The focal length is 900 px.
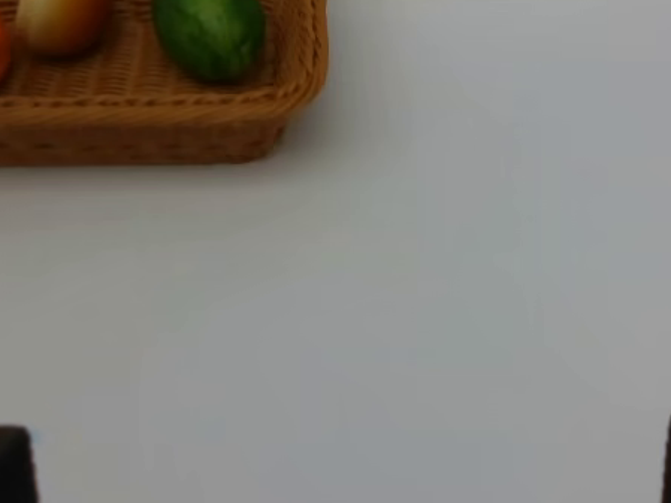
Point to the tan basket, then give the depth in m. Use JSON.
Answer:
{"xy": [292, 21], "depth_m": 0.591}

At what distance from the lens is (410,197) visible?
53.0cm

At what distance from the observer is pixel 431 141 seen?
1.855 ft

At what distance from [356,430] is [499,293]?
0.114 m

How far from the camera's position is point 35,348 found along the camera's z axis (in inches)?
17.90

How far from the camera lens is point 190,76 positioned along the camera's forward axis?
59.1 centimetres

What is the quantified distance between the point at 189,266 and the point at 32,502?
0.376 metres

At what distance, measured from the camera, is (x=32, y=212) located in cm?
52.0

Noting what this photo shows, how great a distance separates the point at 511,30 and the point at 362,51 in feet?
0.362

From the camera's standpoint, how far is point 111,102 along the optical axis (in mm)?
490

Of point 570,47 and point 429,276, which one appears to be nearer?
point 429,276

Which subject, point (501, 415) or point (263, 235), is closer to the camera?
point (501, 415)

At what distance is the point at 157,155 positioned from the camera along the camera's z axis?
537mm

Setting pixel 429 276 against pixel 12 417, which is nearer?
pixel 12 417

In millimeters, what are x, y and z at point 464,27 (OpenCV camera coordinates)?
(93, -162, 651)

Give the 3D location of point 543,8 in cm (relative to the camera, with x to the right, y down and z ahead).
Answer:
(15.3, -18.0, 66.8)

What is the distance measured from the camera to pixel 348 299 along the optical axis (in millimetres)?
477

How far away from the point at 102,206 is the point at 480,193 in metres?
0.222
